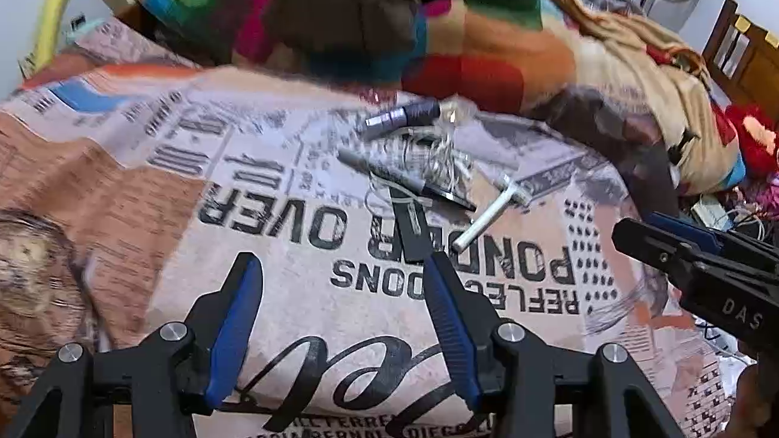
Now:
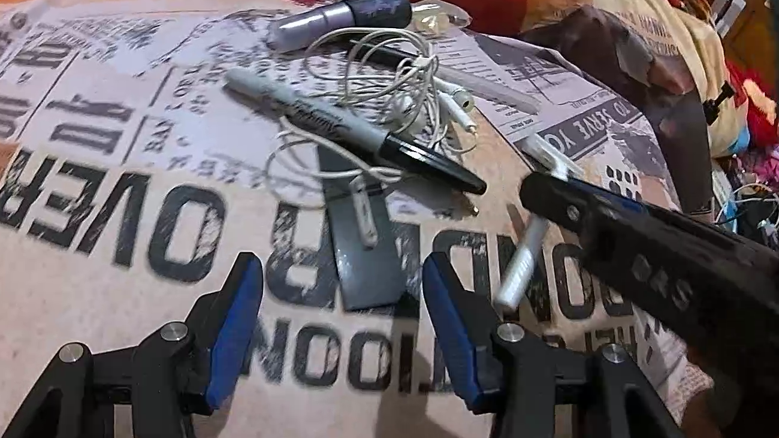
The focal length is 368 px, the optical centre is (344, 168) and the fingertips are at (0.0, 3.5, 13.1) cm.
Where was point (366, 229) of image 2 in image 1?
[415, 227]
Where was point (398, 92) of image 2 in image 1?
[431, 160]
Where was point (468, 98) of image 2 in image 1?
[471, 162]
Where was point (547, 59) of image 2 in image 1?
[535, 130]
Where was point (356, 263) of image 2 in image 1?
[410, 242]
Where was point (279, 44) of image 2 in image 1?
[364, 132]
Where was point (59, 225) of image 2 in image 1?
[252, 223]
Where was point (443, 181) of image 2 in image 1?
[455, 206]
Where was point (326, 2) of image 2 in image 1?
[389, 104]
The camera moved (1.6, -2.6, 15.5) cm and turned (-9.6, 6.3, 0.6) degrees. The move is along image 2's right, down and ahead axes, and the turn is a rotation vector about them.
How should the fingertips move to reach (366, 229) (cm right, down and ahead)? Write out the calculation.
In image 1: (415, 227)
Lens distortion: small
Corrected for the turn = (415, 227) rotated by (9.6, -6.3, -0.6) degrees = (373, 164)
Shift in y = 164 − 229 = -65 px
Pixels from centre = 164 − 168 = -4 px
Depth = (focal length × move down − pixels from centre × move ahead) ÷ shift = (368 × (-2.6) − (-4) × 15.5) ÷ (-65) = (-956.8 − (-62)) ÷ (-65) = -894.8 ÷ (-65) = 13.8 cm
Right of the camera = (x − centre x) × depth ÷ focal length = (366 − 344) × 13.8 ÷ 368 = 0.8 cm
Down from the camera = (y − centre y) × depth ÷ focal length = (229 − 168) × 13.8 ÷ 368 = 2.3 cm
From the fingertips = (right, down, depth) − fingertips = (0.8, 2.3, 13.8) − (0.0, 3.5, 13.1) = (0.8, -1.2, 0.7) cm
Between the fingers? maybe
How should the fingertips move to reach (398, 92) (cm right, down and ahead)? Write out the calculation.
In image 1: (431, 160)
Lens distortion: small
Corrected for the turn = (431, 160) rotated by (9.6, -6.3, -0.6) degrees = (390, 98)
Shift in x = 390 − 398 = -8 px, too small to triangulate
Depth ≈ 18.4 cm
Right of the camera = (x − centre x) × depth ÷ focal length = (398 − 344) × 18.4 ÷ 368 = 2.7 cm
Down from the camera = (y − centre y) × depth ÷ focal length = (92 − 168) × 18.4 ÷ 368 = -3.8 cm
From the fingertips = (right, down, depth) − fingertips = (2.7, -3.8, 18.4) − (0.0, 3.5, 13.1) = (2.7, -7.3, 5.3) cm
Between the fingers? no
